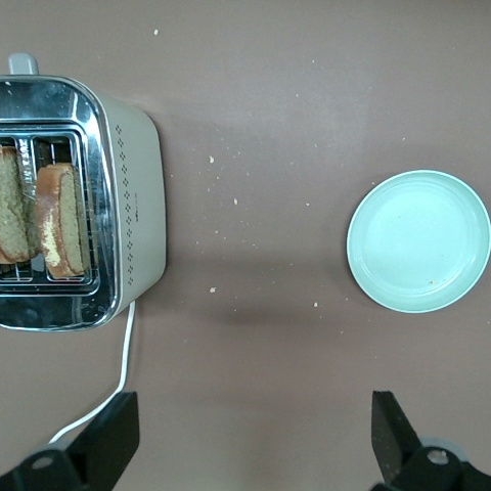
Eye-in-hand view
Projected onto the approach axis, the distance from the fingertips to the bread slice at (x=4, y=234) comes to 187 millimeters.
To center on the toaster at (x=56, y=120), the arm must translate left.
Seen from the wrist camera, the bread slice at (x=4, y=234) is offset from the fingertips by 234 millimeters left.
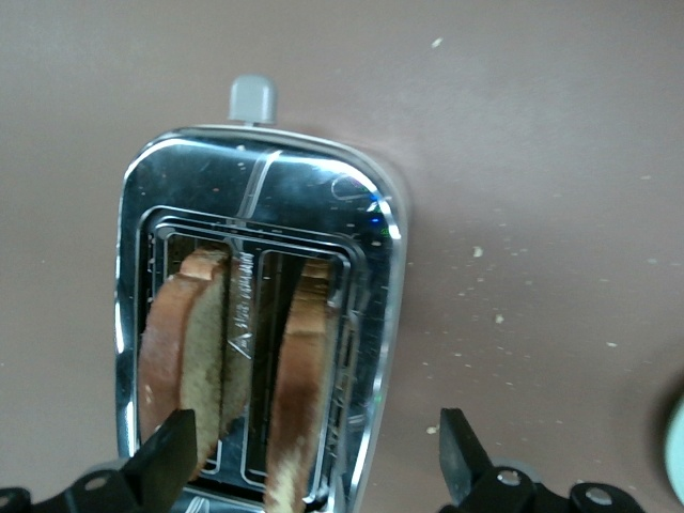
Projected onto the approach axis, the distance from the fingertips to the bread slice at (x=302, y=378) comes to 9 millimeters.
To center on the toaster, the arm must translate left.
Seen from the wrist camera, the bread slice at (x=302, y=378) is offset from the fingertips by 7 millimeters left.
